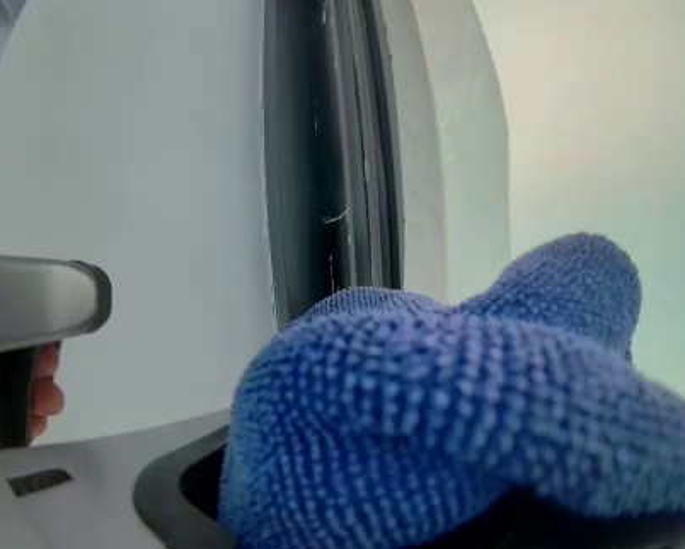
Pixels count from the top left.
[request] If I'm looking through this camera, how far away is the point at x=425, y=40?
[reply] Approx. 178 millimetres.
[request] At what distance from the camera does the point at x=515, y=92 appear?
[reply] Approx. 133 millimetres.
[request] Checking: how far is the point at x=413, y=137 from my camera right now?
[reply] Approx. 175 millimetres.
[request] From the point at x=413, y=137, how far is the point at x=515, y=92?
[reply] Approx. 78 millimetres.
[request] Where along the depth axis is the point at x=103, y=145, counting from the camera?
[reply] Approx. 136 millimetres.
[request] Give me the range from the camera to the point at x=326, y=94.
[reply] Approx. 173 millimetres.
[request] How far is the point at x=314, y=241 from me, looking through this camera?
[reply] Approx. 189 millimetres.
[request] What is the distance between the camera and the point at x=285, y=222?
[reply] Approx. 185 millimetres.
